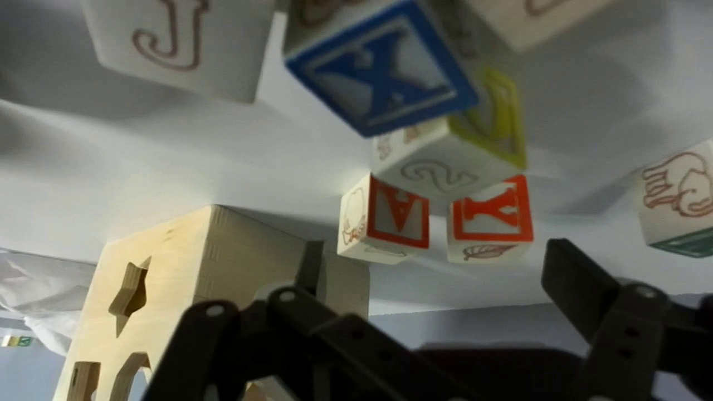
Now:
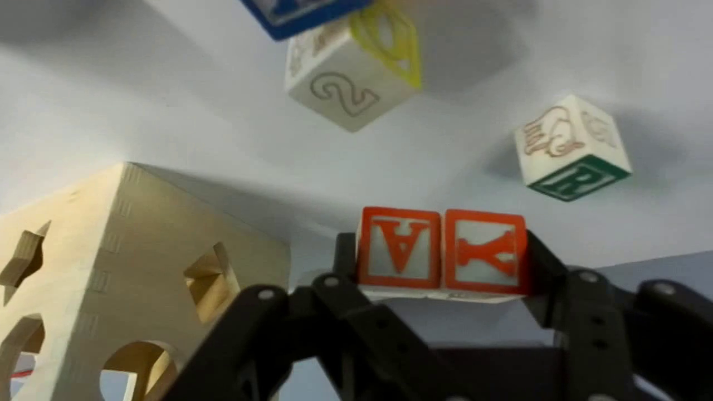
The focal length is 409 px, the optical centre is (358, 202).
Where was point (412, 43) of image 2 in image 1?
[515, 110]
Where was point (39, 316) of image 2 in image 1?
[145, 354]
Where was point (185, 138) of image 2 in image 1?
[268, 186]
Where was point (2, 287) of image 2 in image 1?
[114, 317]
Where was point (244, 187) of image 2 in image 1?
[324, 223]
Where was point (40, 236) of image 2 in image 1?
[142, 269]
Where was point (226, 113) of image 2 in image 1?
[308, 166]
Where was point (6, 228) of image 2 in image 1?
[113, 257]
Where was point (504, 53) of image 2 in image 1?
[627, 104]
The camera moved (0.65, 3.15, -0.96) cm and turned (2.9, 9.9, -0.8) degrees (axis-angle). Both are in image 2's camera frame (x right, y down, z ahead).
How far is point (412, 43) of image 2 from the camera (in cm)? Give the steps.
Match in image 1: (515, 110)
Lens distortion: small
Corrected for the turn = (515, 110) rotated by (-2.9, -9.9, 0.8) degrees = (438, 137)
Parallax in y = 137 - 43 = 94 px
Pixels from centre = 137 - 202 = -65 px
Depth = (focal length * move down - pixels from centre * move ahead) / parallax = (409 * 3.15 - (-65) * (-0.96)) / 94 = (1288.35 - 62.4) / 94 = 1225.95 / 94 = 13.0 cm
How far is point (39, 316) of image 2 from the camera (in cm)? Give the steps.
Match in image 1: (145, 354)
Lens distortion: small
Corrected for the turn = (145, 354) rotated by (-2.9, -9.9, 0.8) degrees = (36, 394)
Parallax in y = 394 - 316 = 78 px
Pixels from centre = 394 - 202 = 192 px
Depth = (focal length * move down - pixels from centre * move ahead) / parallax = (409 * 3.15 - 192 * (-0.96)) / 78 = (1288.35 - (-184.32)) / 78 = 1472.67 / 78 = 18.9 cm
